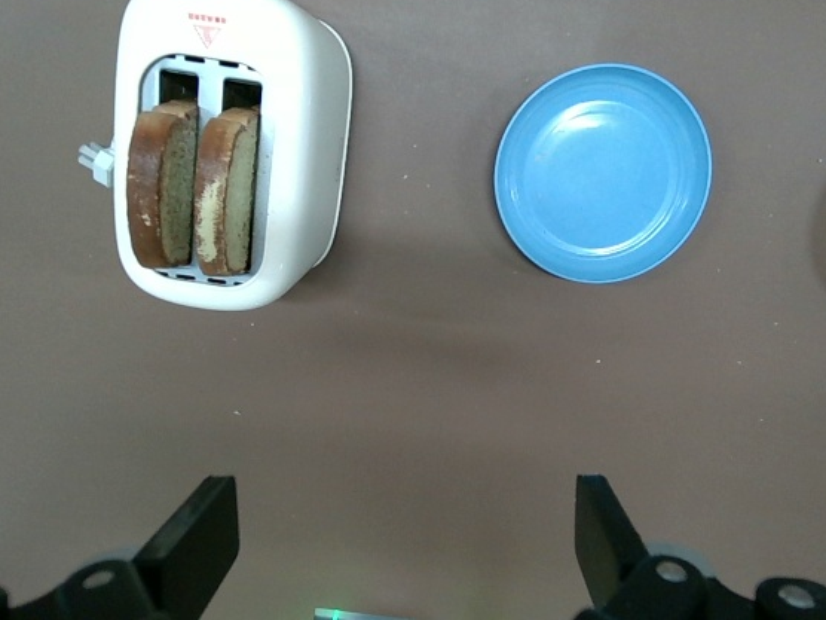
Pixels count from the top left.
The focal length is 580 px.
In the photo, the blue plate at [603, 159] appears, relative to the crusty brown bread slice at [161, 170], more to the right.
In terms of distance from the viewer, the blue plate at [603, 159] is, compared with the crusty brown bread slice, farther.
